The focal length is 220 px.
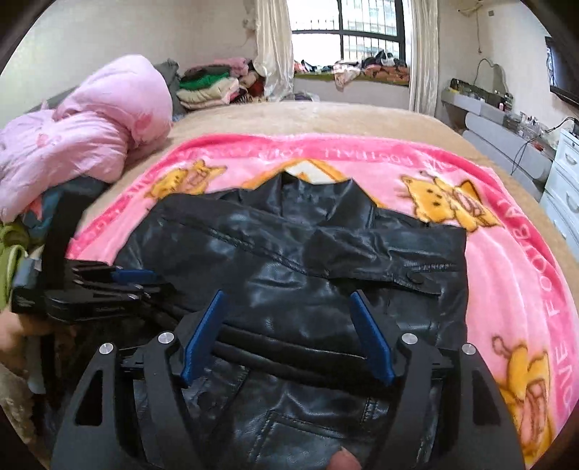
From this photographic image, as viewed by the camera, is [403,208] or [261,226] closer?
[261,226]

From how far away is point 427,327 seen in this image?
135mm

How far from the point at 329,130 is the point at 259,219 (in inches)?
24.86

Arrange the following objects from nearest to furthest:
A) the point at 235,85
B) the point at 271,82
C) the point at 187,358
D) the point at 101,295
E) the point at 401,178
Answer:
the point at 187,358 → the point at 101,295 → the point at 401,178 → the point at 235,85 → the point at 271,82

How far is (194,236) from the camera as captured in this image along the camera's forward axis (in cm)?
25.3

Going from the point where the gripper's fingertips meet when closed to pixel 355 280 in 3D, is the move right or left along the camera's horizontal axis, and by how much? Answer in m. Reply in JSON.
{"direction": "right", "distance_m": 0.058}

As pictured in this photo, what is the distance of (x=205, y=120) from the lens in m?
1.182

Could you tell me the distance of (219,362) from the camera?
0.164 m

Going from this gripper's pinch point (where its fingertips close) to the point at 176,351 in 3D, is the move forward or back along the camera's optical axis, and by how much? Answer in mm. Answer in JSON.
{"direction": "back", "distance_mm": 60}

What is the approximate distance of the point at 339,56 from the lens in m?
2.325

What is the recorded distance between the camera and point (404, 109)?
208.1 cm

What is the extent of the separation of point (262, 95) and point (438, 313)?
99.21 inches

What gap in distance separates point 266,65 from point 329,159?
233.7 centimetres

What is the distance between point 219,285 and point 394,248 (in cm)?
18.1

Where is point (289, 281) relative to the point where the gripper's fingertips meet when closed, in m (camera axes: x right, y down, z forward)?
(0.000, 0.005, 0.078)

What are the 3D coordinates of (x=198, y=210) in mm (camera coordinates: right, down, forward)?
(-120, -36, 282)

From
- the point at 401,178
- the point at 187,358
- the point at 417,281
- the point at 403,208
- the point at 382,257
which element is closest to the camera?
the point at 187,358

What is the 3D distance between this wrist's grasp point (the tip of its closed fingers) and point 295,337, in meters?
0.047

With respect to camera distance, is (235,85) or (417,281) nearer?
(417,281)

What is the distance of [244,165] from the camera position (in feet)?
1.647

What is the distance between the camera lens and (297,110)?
3.676 ft

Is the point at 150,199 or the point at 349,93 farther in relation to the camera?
the point at 349,93

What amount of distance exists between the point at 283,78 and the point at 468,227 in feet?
8.560

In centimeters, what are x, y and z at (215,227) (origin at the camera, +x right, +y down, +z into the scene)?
(-8.8, -1.2, 25.9)

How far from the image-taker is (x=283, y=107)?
4.034 feet

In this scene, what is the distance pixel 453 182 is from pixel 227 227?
1.593ft

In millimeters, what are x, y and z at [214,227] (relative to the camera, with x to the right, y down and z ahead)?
(-90, -12, 259)
